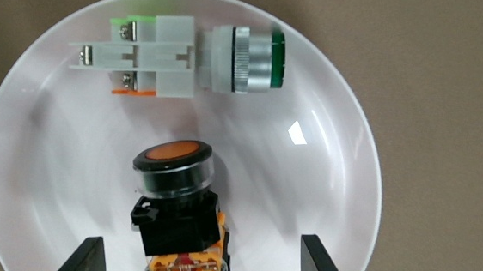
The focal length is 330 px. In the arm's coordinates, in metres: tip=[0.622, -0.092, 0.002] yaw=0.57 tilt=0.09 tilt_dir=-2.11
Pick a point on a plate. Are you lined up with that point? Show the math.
Plate: pixel (297, 165)
Spot straight below the gripper: (202, 241)
Offset right in the picture ≈ 0.047 m
Offset up in the picture ≈ 0.038 m
Picture right, in the arm's axes = (cos(yaw), sin(yaw)) = (cos(0.57), sin(0.57)) = (0.842, 0.540)
Picture up, in the arm's axes = (-sin(yaw), cos(yaw)) = (-0.540, 0.842)
Move = offset right * picture right + offset up * picture up = 0.047 * (0.842, 0.540) + 0.038 * (-0.540, 0.842) = (0.019, 0.057) m
New position = tip + move = (0.622, -0.092) + (0.019, 0.057) = (0.641, -0.035) m
Length of the move = sqrt(0.019^2 + 0.057^2) = 0.060 m
Lined up (within 0.02 m)? 0.060 >= 0.02, so no
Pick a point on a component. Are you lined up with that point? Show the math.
Component: pixel (152, 57)
Spot straight below the gripper: (202, 241)
Offset right in the picture ≈ -0.012 m
Offset up in the picture ≈ 0.089 m
Picture right, in the arm's axes = (cos(yaw), sin(yaw)) = (cos(0.57), sin(0.57)) = (0.842, 0.540)
Picture up, in the arm's axes = (-sin(yaw), cos(yaw)) = (-0.540, 0.842)
Move = offset right * picture right + offset up * picture up = -0.012 * (0.842, 0.540) + 0.089 * (-0.540, 0.842) = (-0.058, 0.068) m
New position = tip + move = (0.622, -0.092) + (-0.058, 0.068) = (0.564, -0.024) m
Length of the move = sqrt((-0.058)^2 + 0.068^2) = 0.089 m
Lined up (within 0.02 m)? 0.089 >= 0.02, so no
